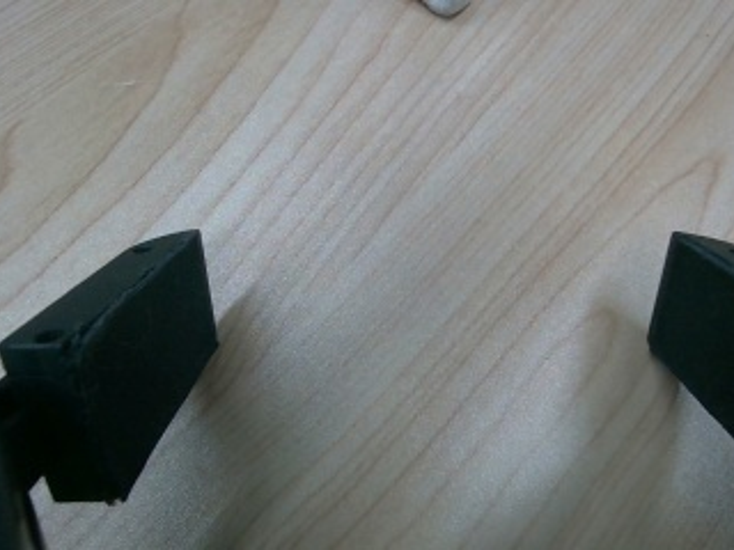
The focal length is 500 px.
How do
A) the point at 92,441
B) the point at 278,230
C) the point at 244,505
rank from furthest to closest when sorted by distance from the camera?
the point at 278,230 > the point at 244,505 > the point at 92,441

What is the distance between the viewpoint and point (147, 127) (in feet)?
0.418

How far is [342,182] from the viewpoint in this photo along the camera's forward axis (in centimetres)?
11.9

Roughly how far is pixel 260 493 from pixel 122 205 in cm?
7.2

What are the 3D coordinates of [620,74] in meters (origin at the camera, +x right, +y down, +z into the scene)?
(0.068, -0.054, 0.129)

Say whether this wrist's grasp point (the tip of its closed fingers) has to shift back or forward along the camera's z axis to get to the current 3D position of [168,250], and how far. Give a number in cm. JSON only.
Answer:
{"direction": "back", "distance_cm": 2.2}

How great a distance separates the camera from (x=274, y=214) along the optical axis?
0.382 feet

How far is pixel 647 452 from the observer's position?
0.092 metres

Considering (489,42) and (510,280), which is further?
(489,42)

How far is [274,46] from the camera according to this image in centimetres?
13.6

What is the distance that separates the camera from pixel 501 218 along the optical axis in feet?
0.372

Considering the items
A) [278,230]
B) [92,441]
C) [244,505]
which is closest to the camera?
[92,441]

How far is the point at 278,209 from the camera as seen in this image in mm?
117

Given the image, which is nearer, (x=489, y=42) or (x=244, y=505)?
(x=244, y=505)

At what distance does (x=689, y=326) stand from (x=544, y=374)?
0.100 feet

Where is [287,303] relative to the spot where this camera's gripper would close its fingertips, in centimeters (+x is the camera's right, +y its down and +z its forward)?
(-2.9, 1.1, 0.1)

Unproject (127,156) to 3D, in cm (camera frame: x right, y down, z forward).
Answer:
(-5.8, -2.9, 12.4)

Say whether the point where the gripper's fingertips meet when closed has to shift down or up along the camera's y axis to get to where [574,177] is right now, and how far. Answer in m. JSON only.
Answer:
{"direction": "up", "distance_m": 0.019}

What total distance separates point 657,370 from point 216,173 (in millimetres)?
108

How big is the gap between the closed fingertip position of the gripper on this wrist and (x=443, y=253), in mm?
6

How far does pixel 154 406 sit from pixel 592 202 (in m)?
0.100

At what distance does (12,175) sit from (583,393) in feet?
0.455

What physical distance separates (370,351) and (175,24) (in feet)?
0.353

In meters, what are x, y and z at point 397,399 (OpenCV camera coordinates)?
(0.006, 0.025, 0.099)

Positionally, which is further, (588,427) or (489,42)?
(489,42)

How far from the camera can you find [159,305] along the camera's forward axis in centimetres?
7.8

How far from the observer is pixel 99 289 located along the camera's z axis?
0.073m
